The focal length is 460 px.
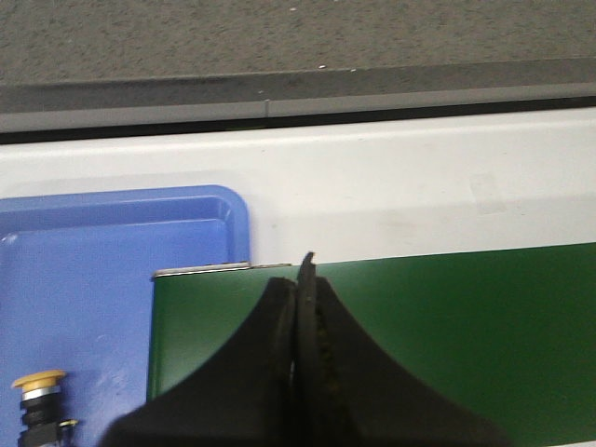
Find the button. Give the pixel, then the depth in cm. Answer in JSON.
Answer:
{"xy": [38, 406], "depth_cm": 35.6}

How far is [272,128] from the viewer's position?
51.5cm

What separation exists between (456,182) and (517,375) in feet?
0.679

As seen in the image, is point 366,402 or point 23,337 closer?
point 366,402

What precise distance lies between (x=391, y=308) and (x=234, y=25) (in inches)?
12.01

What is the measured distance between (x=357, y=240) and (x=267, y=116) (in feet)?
0.558

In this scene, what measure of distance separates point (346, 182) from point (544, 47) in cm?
23.2

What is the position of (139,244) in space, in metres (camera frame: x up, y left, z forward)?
(-0.040, 0.155, 0.445)

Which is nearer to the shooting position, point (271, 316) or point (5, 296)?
point (271, 316)

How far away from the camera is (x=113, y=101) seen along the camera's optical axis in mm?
440

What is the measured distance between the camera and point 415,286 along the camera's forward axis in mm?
370

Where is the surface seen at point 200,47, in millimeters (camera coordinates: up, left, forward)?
(147, 93, 437)

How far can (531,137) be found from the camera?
1.694 feet

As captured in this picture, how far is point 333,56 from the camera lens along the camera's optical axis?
438 mm

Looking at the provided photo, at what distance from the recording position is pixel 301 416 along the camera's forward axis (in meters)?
0.078

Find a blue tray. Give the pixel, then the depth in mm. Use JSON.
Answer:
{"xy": [120, 233], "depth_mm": 449}

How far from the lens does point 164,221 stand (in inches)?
17.94

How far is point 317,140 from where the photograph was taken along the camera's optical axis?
1.667 feet

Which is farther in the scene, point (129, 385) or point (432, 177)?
point (432, 177)
